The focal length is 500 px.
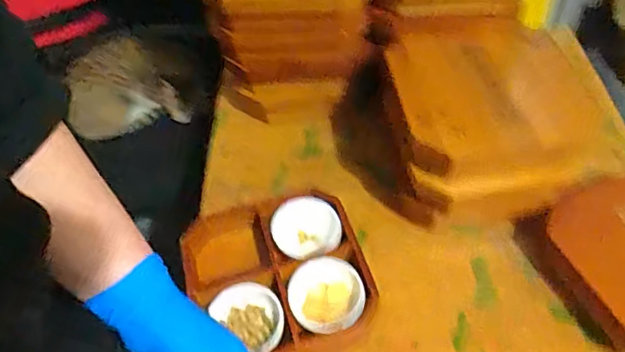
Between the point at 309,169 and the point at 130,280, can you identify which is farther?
the point at 309,169

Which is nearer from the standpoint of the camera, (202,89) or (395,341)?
(395,341)

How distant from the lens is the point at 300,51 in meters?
0.709

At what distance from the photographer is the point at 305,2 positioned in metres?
0.658

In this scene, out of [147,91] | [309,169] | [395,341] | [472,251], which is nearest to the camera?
[395,341]

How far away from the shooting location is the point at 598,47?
1851 mm

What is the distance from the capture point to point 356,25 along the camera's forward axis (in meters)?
0.673

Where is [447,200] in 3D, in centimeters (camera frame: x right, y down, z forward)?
(16.2, 2.9, 58.3)

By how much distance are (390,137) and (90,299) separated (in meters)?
0.555

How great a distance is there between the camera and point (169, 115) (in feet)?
3.897

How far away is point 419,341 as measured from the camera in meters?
0.572

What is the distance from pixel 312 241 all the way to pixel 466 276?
0.672 feet

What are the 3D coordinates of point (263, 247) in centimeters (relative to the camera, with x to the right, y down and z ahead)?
(-6.0, 9.0, 63.2)

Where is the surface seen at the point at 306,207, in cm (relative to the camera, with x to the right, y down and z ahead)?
(-0.7, 4.2, 65.6)

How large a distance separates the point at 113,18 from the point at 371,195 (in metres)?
0.892

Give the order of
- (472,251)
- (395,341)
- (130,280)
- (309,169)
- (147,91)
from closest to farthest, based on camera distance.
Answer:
(130,280) → (395,341) → (472,251) → (309,169) → (147,91)

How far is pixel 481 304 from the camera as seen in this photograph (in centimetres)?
60.5

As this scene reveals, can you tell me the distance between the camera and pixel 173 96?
116.8cm

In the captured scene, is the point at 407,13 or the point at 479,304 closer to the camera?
the point at 479,304

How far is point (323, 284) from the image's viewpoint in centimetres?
62.1

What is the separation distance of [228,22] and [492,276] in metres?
0.490

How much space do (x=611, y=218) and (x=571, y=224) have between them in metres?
0.051

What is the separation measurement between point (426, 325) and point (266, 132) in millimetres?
420
